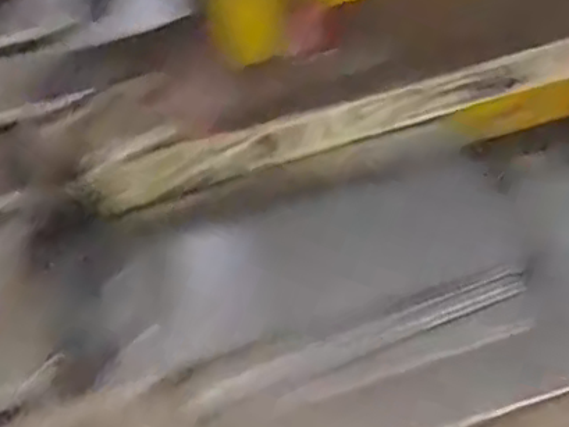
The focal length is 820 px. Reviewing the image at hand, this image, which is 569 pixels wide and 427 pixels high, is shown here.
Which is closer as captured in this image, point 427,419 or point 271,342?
point 271,342

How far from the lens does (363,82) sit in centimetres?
63.8

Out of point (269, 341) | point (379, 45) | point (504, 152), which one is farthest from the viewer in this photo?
point (504, 152)

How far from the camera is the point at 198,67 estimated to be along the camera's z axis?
616 mm

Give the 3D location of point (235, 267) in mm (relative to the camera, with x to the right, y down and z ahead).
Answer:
(-33, 37, 584)

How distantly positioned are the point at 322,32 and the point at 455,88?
11.1cm

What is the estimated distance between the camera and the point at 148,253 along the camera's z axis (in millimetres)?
585

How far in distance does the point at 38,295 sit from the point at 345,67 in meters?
0.278

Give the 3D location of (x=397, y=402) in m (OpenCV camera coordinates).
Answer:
(0.091, 0.151, 0.664)

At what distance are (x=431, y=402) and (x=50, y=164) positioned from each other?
0.348 metres

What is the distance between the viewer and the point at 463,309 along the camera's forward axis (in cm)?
60.7

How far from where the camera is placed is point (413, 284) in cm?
58.4

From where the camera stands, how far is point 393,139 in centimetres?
65.1

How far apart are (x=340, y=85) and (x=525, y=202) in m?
0.192

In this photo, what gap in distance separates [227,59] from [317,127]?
0.085 meters

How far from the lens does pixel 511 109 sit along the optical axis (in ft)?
2.173

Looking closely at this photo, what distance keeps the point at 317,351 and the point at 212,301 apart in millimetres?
86

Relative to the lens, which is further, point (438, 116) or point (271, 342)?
point (438, 116)

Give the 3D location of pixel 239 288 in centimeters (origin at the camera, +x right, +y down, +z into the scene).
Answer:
(-3.0, 5.2, 58.2)

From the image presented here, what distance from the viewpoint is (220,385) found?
59.5 centimetres

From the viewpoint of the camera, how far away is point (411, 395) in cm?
66.3

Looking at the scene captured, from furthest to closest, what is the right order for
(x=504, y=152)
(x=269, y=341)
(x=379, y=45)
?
(x=504, y=152) → (x=379, y=45) → (x=269, y=341)
